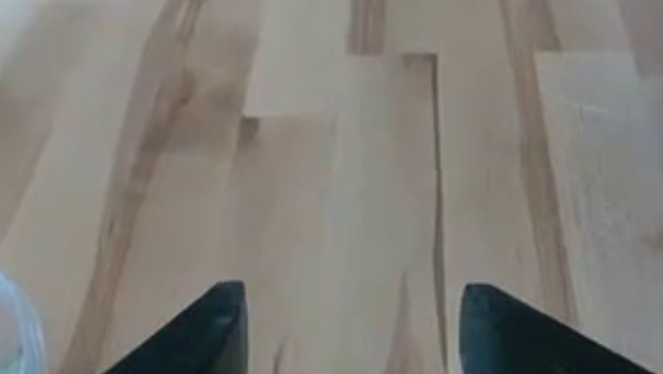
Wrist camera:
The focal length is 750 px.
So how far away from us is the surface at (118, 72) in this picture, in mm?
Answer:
about 361 mm
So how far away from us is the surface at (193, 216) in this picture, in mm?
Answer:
about 295 mm
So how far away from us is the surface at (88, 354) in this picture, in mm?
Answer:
about 256 mm
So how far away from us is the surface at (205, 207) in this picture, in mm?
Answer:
about 298 mm
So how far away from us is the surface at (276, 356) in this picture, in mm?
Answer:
about 251 mm
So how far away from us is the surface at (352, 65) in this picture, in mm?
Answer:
about 353 mm
